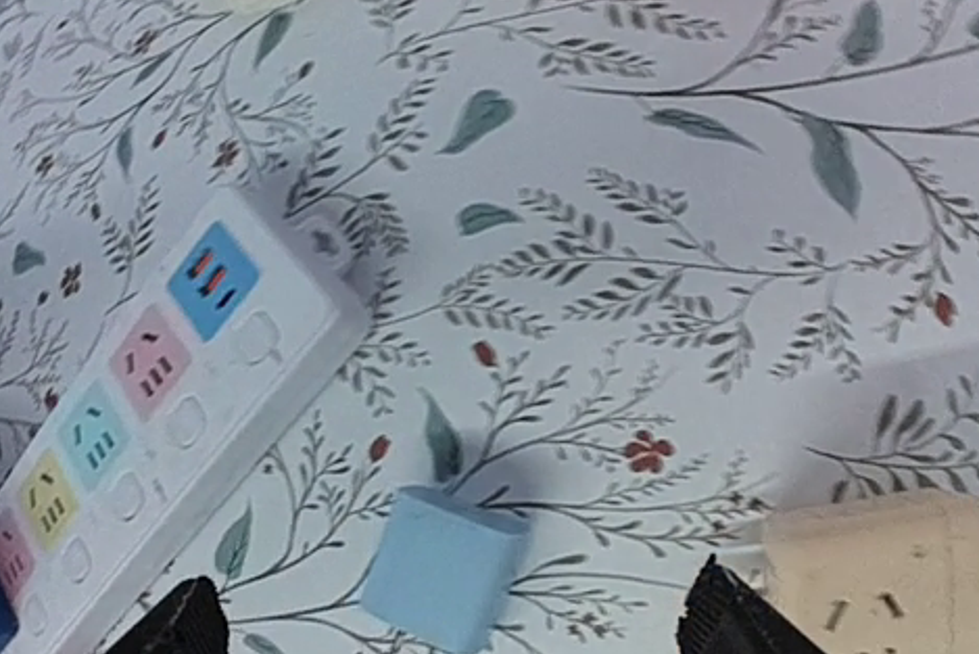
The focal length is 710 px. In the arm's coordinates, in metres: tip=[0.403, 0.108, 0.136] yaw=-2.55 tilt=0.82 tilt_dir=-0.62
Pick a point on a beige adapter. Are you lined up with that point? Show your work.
Beige adapter: at (881, 602)
Going straight down, the gripper lands at: (599, 534)
Error right in the picture ≈ 0.076 m
Error up in the picture ≈ -0.017 m
Picture right, in the arm's axes = (cos(yaw), sin(yaw)) = (cos(-2.55), sin(-2.55)) = (-0.830, -0.558)
Picture up, in the arm's axes = (-sin(yaw), cos(yaw)) = (0.558, -0.830)
Move = error right × picture right + error up × picture up = 0.076 × (-0.830, -0.558) + (-0.017) × (0.558, -0.830) = (-0.073, -0.028) m
Goal = tip + move = (0.403, 0.108) + (-0.073, -0.028) = (0.330, 0.080) m
Length of the move = √((-0.073)² + (-0.028)²) = 0.078 m
Lined up (within 0.02 m)? 0.078 ≥ 0.02, so no
